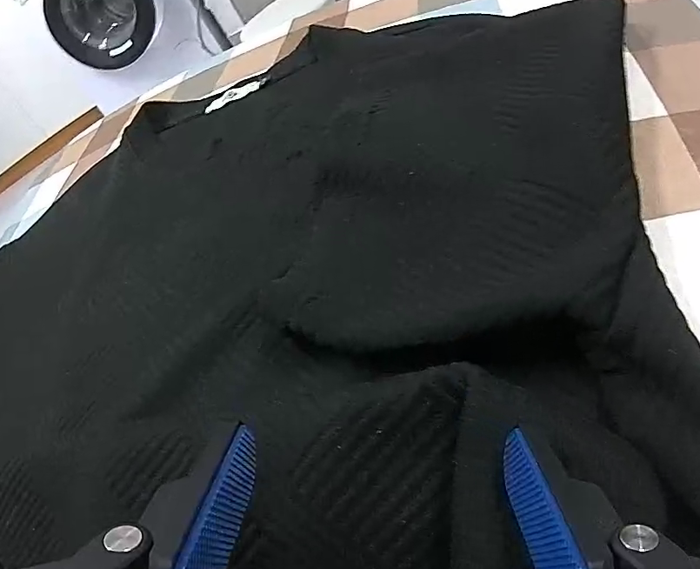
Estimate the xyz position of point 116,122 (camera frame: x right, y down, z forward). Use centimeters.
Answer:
(-26.4, -18.3, 53.8)

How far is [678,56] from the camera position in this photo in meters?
0.238

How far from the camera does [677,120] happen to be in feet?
0.690

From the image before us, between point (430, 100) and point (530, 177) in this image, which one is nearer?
point (530, 177)

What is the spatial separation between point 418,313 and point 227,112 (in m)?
0.275

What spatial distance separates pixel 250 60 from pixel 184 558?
0.468m

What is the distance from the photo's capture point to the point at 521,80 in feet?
0.753

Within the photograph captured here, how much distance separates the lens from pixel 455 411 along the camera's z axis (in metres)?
0.145

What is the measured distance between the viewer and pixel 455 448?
0.140 meters

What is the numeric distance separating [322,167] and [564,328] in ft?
0.515

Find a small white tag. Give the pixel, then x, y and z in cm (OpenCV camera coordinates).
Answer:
(235, 96), at (-9.3, -15.1, 40.3)

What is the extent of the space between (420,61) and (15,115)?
8.767ft

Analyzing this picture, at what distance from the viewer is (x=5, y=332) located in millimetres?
348

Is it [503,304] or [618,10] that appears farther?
[618,10]

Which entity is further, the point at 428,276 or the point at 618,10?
the point at 618,10

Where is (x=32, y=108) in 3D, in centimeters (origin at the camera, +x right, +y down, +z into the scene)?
(-155.9, -86.8, 216.6)

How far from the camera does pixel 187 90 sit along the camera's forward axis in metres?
0.491

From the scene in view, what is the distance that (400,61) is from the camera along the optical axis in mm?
292
